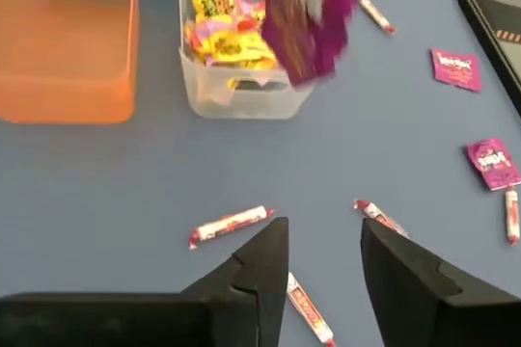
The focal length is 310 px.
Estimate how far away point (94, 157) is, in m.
0.28
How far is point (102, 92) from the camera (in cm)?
25.4
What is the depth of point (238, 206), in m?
0.30
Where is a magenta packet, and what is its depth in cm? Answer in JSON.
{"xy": [487, 153], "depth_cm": 42.4}
